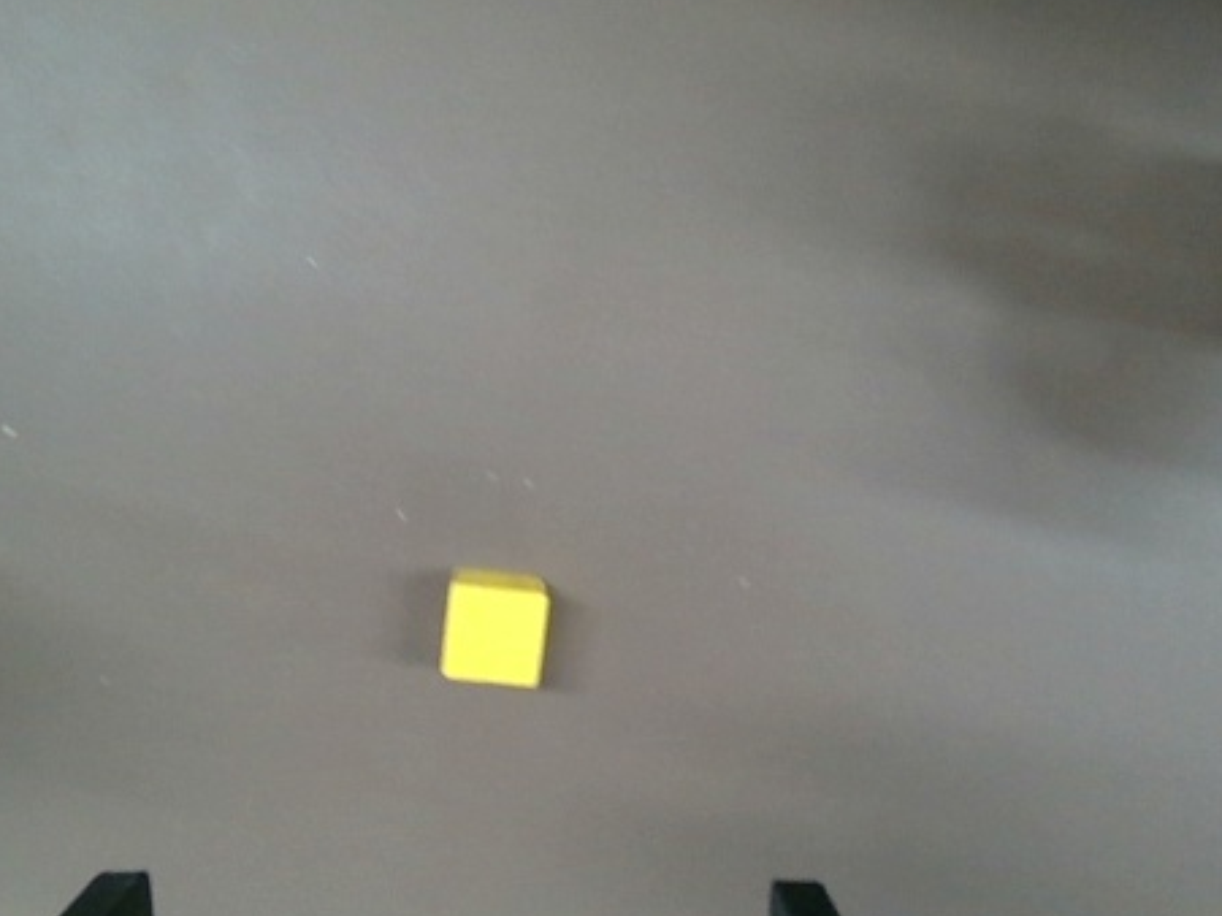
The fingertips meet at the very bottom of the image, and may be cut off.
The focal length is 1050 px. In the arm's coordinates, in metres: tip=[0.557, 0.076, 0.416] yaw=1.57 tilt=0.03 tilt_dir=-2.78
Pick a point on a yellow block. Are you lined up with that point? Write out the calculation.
Yellow block: pixel (494, 621)
Where the gripper would land: (521, 563)
Gap right in the picture ≈ -0.013 m
Gap up in the picture ≈ -0.024 m
Picture right, in the arm's axes = (cos(yaw), sin(yaw)) = (cos(1.57), sin(1.57)) = (0.001, 1.000)
Picture up, in the arm's axes = (-sin(yaw), cos(yaw)) = (-1.000, 0.001)
Move = gap right × picture right + gap up × picture up = -0.013 × (0.001, 1.000) + (-0.024) × (-1.000, 0.001) = (0.024, -0.013) m
New position = tip + move = (0.557, 0.076) + (0.024, -0.013) = (0.581, 0.063) m
Length of the move = √(0.024² + (-0.013)²) = 0.027 m
Lined up (within 0.02 m)? 0.027 ≥ 0.02, so no
